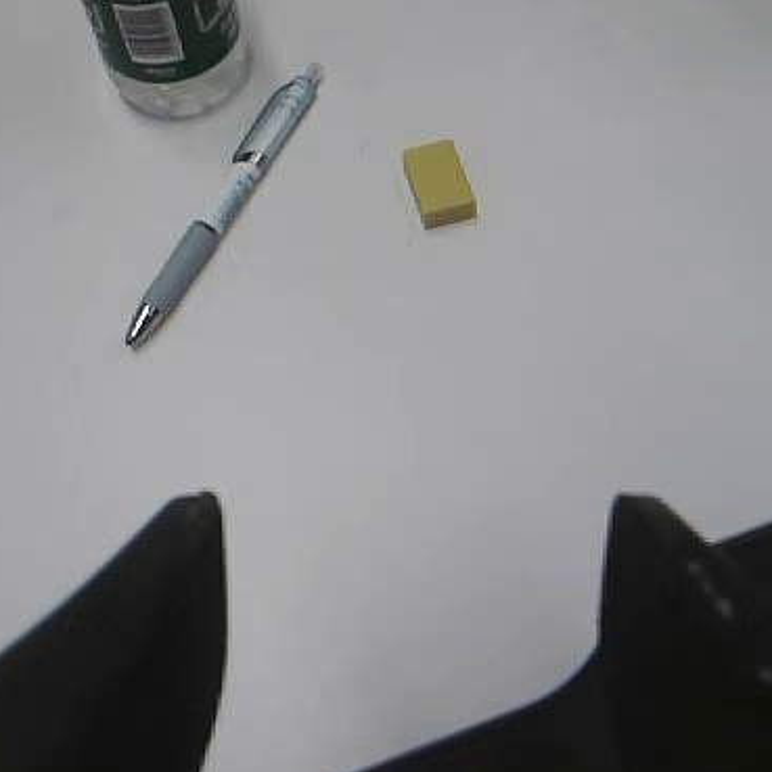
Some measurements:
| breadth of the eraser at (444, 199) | 20 mm. |
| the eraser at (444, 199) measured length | 34 mm. |
